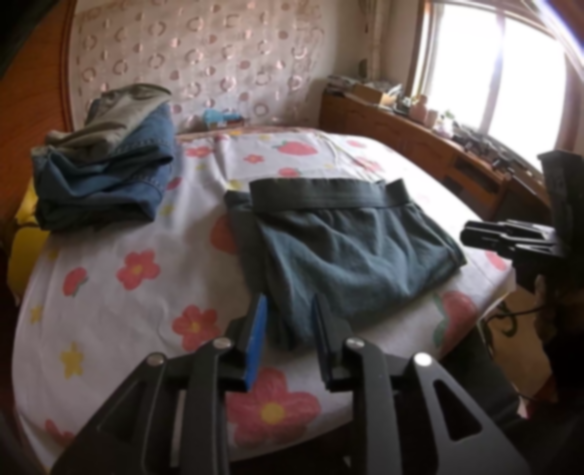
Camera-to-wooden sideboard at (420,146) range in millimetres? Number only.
1194
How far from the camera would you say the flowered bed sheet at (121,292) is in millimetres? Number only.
139
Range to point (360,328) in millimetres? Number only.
145
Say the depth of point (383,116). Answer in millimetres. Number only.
1379
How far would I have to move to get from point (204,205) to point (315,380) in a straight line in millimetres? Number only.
201
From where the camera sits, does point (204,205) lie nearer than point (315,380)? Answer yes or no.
No.
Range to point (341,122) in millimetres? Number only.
1823
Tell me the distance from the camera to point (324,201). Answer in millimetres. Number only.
192
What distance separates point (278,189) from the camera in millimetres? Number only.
186
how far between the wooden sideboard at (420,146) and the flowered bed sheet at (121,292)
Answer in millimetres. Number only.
1591
